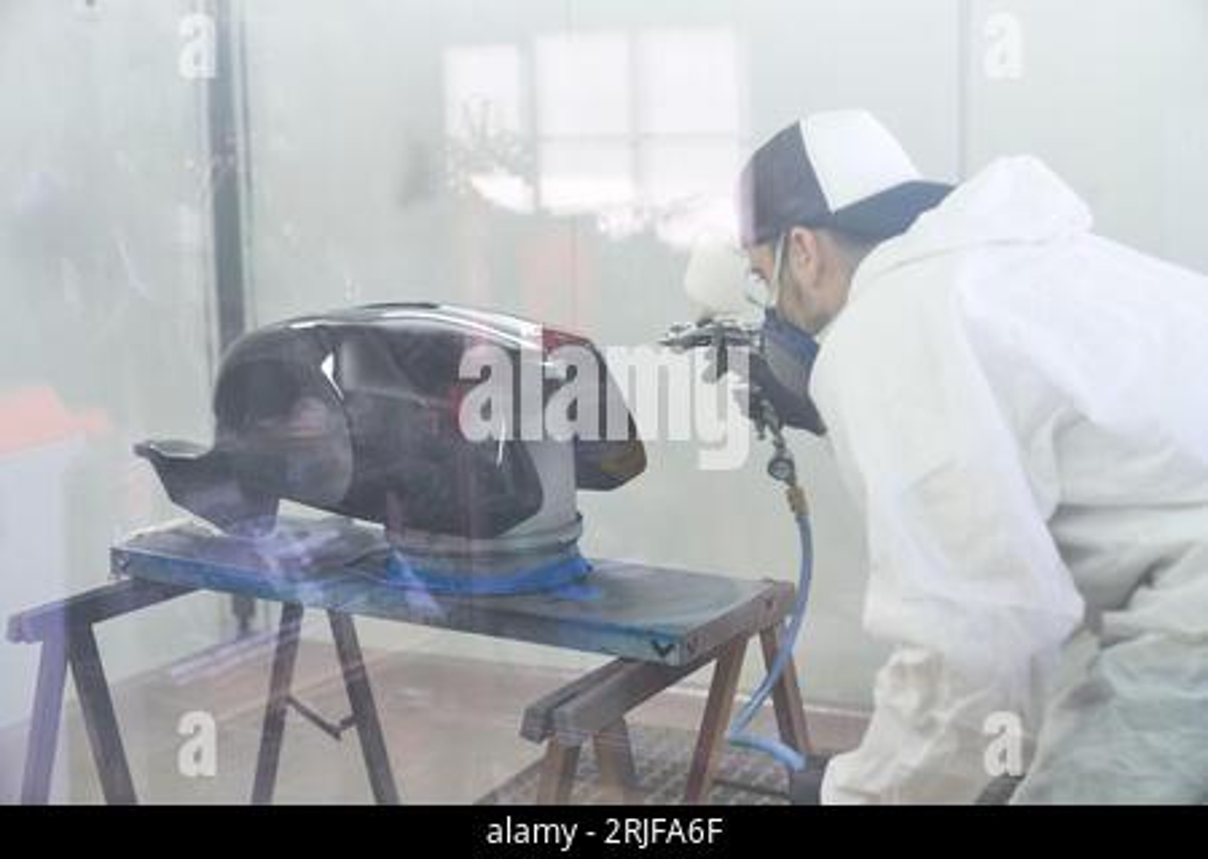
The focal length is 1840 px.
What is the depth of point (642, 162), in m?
2.220
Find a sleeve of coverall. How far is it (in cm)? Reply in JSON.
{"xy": [940, 562], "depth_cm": 188.9}
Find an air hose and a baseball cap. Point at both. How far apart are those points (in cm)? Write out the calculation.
Air hose: at (798, 608), depth ≈ 222.3 cm
Baseball cap: at (833, 181), depth ≈ 208.1 cm
Offset in the image plane ≈ 49.7 cm
Depth offset = 222.3 - 208.1 = 14.2 cm
Total distance = √(offset in the image plane² + depth offset²) = √(49.7² + 14.2²) = 51.7 cm
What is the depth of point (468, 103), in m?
2.349
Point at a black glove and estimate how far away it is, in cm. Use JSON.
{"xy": [769, 390], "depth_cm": 218.3}
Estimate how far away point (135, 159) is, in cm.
259.3
